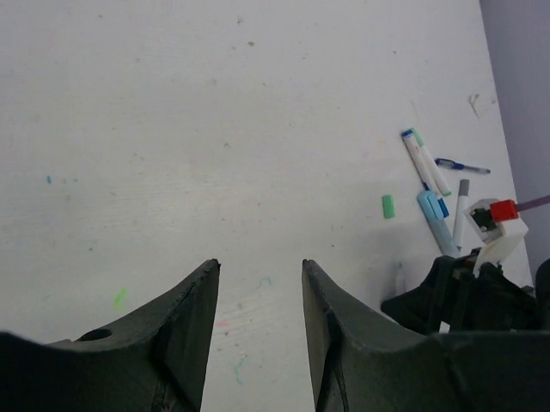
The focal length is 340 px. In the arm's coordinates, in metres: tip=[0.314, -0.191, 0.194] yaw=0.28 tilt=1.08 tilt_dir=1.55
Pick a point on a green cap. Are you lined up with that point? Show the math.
Green cap: at (387, 207)
Going straight down, the gripper lands at: (170, 262)
Gap right in the picture ≈ 0.280 m
Gap up in the picture ≈ 0.075 m
Picture right, in the arm's axes = (cos(yaw), sin(yaw)) = (cos(0.28), sin(0.28)) = (0.961, 0.276)
Picture up, in the arm's axes = (-sin(yaw), cos(yaw)) = (-0.276, 0.961)
Move = gap right × picture right + gap up × picture up = 0.280 × (0.961, 0.276) + 0.075 × (-0.276, 0.961) = (0.248, 0.149) m
New position = tip + move = (0.314, -0.191) + (0.248, 0.149) = (0.562, -0.042) m
Length of the move = √(0.248² + 0.149²) = 0.289 m
Lined up (within 0.02 m)? 0.289 ≥ 0.02, so no
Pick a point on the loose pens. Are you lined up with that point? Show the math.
Loose pens: at (423, 166)
Going straight down, the gripper lands at: (170, 262)
Gap right in the picture ≈ 0.348 m
Gap up in the picture ≈ 0.139 m
Picture right, in the arm's axes = (cos(yaw), sin(yaw)) = (cos(0.28), sin(0.28)) = (0.961, 0.276)
Picture up, in the arm's axes = (-sin(yaw), cos(yaw)) = (-0.276, 0.961)
Move = gap right × picture right + gap up × picture up = 0.348 × (0.961, 0.276) + 0.139 × (-0.276, 0.961) = (0.296, 0.230) m
New position = tip + move = (0.314, -0.191) + (0.296, 0.230) = (0.610, 0.039) m
Length of the move = √(0.296² + 0.230²) = 0.375 m
Lined up (within 0.02 m)? 0.375 ≥ 0.02, so no
